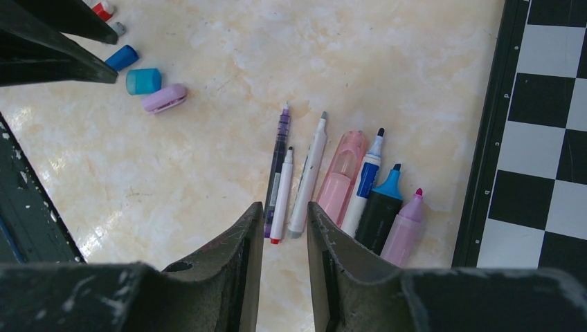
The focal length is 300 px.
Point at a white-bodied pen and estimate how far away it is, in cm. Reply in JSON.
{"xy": [372, 159], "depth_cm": 24.0}
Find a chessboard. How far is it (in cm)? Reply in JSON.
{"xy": [522, 231], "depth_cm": 20.5}
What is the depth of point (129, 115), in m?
0.318
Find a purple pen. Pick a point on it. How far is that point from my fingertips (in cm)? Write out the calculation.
Where the fingertips would meet: pixel (285, 209), depth ~ 14.9 cm
Purple pen: pixel (280, 149), depth ~ 26.7 cm
Forward = object depth - fingertip depth = 26.7 - 14.9 = 11.8 cm
Right of the fingertips ~ -0.8 cm
Down from the fingertips ~ -3.7 cm
Distance = sqrt(forward**2 + right**2 + down**2) = sqrt(11.8**2 + (-0.8)**2 + (-3.7)**2) = 12.4 cm
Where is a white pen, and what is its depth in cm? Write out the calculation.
Location: (296, 226)
Edges: (293, 238), (325, 112)
Span in the image = sqrt((325 - 293)**2 + (238 - 112)**2) = 130 px
Actual span ~ 11.2 cm
Distance = focal length * actual span / span in the image = 300 * 11.2 / 130 = 25.8 cm
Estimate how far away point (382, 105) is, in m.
0.254
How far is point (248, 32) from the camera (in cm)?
29.1
